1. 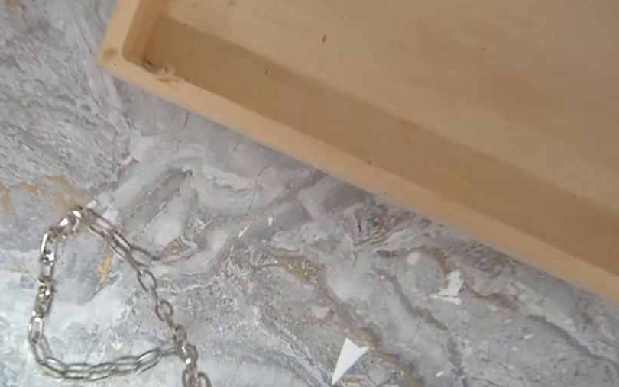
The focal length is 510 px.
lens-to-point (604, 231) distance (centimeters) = 22.3
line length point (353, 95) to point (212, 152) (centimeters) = 5.9
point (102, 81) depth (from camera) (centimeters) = 19.3
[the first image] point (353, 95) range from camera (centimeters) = 20.5
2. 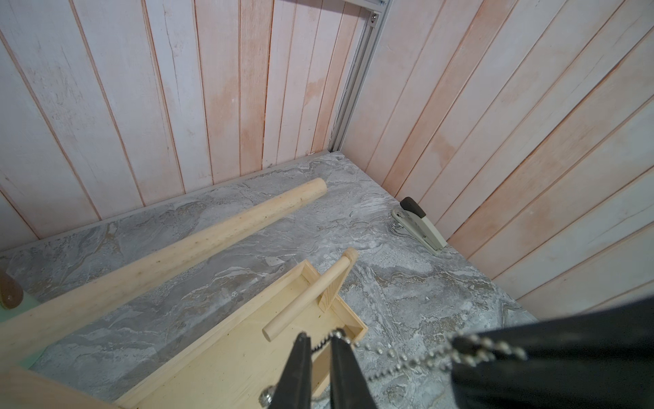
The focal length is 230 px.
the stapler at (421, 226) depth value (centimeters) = 56.7
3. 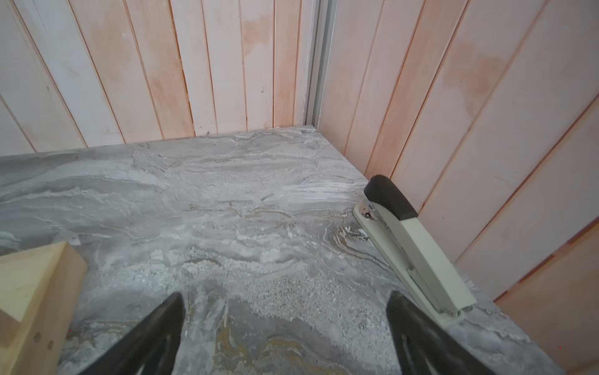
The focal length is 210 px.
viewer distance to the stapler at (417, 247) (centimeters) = 20.7
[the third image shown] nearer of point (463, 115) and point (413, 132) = point (463, 115)
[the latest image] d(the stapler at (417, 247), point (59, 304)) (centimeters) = 32.1
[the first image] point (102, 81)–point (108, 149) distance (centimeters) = 2.5
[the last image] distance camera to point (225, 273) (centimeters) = 22.4
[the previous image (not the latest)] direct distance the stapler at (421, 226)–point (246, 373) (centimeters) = 46.5
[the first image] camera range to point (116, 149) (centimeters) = 19.5
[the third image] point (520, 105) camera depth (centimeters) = 19.9
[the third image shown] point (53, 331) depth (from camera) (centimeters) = 16.0
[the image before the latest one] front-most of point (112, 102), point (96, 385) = point (96, 385)
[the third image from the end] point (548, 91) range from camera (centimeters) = 21.7
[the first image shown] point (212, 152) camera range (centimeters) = 20.0
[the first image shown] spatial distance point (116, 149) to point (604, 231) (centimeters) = 19.5
